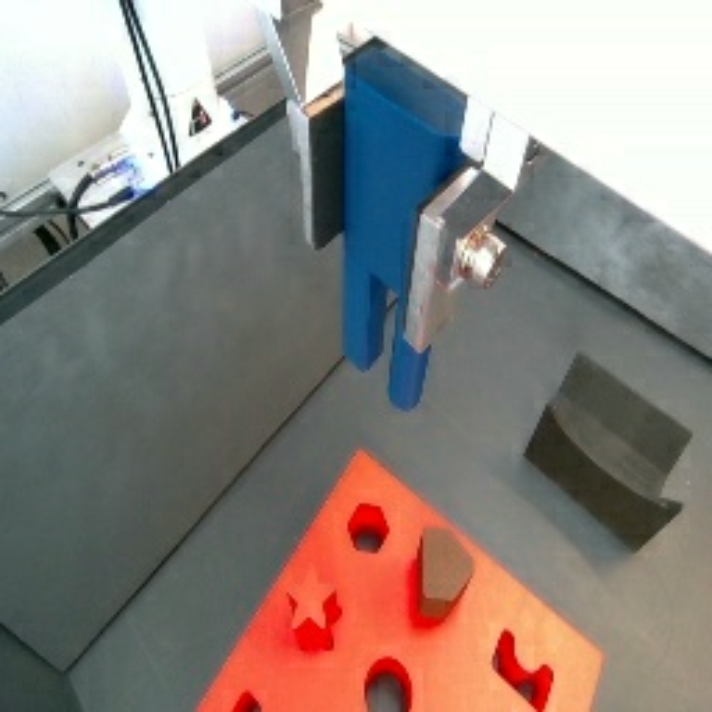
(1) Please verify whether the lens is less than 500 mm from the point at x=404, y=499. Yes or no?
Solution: yes
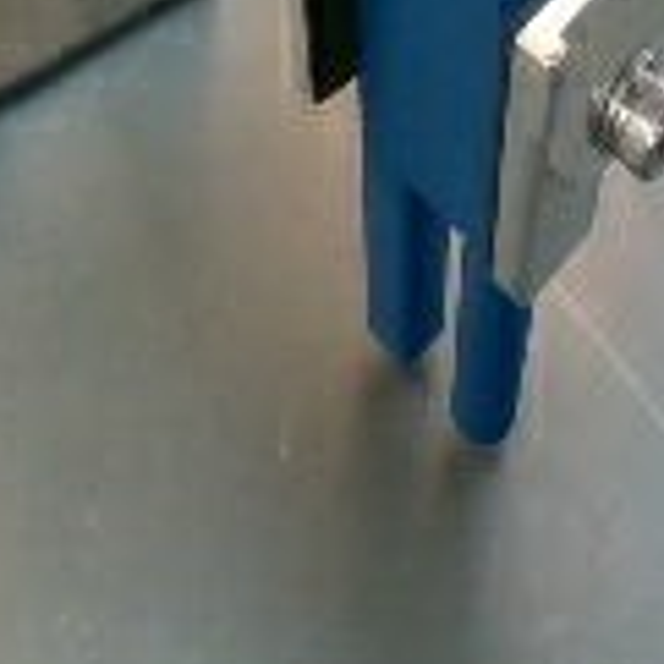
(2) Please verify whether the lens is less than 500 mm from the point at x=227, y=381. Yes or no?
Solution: yes
